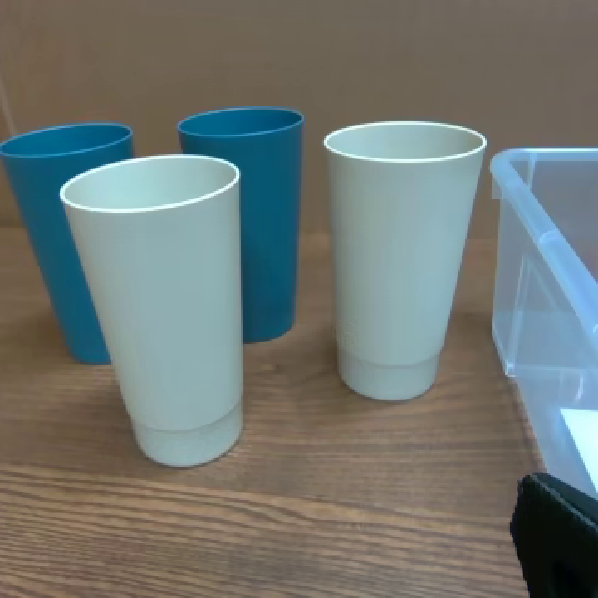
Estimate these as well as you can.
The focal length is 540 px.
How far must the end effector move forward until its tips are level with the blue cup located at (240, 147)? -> Around 28.5 cm forward.
